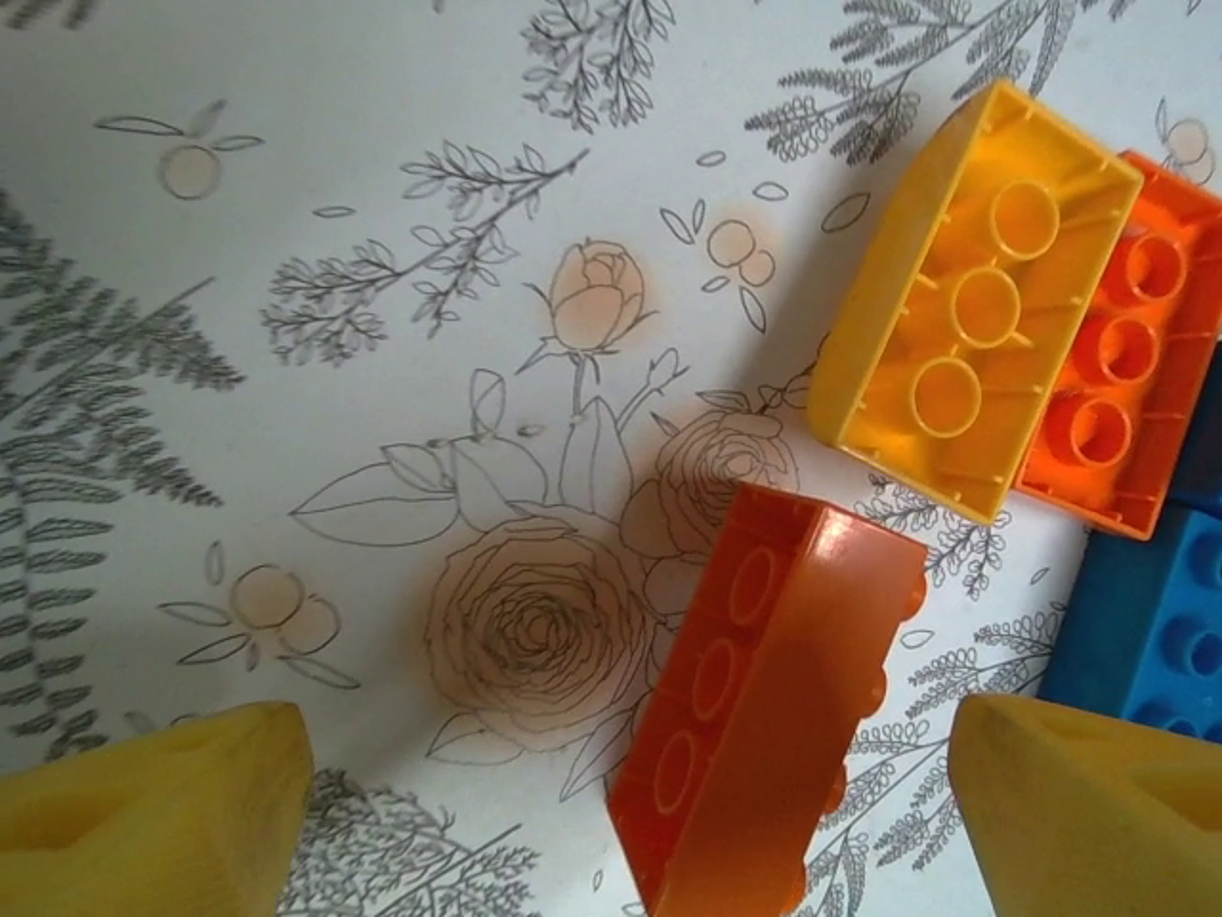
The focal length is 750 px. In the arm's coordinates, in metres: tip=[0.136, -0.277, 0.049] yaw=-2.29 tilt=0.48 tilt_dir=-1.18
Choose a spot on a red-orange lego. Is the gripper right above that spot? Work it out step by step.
Red-orange lego: pixel (728, 784)
Spot straight below the gripper: (582, 652)
Error right in the picture ~ 0.014 m
Error up in the picture ~ -0.010 m
Picture right, in the arm's axes = (cos(yaw), sin(yaw)) = (cos(-2.29), sin(-2.29)) = (-0.659, -0.752)
Picture up, in the arm's axes = (-sin(yaw), cos(yaw)) = (0.752, -0.659)
Move = error right * picture right + error up * picture up = 0.014 * (-0.659, -0.752) + (-0.010) * (0.752, -0.659) = (-0.017, -0.004) m
Target = tip + move = (0.136, -0.277) + (-0.017, -0.004) = (0.119, -0.281) m
Length of the move = sqrt((-0.017)**2 + (-0.004)**2) = 0.017 m
Lined up (within 0.02 m)? 0.017 < 0.02, so yes
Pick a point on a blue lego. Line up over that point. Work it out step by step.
Blue lego: pixel (1138, 644)
Spot straight below the gripper: (582, 652)
Error right in the picture ~ 0.098 m
Error up in the picture ~ -0.002 m
Picture right, in the arm's axes = (cos(yaw), sin(yaw)) = (cos(-2.29), sin(-2.29)) = (-0.659, -0.752)
Picture up, in the arm's axes = (-sin(yaw), cos(yaw)) = (0.752, -0.659)
Move = error right * picture right + error up * picture up = 0.098 * (-0.659, -0.752) + (-0.002) * (0.752, -0.659) = (-0.066, -0.072) m
Target = tip + move = (0.136, -0.277) + (-0.066, -0.072) = (0.070, -0.349) m
Length of the move = sqrt((-0.066)**2 + (-0.072)**2) = 0.098 m
Lined up before moving (within 0.02 m)? 0.098 >= 0.02, so no
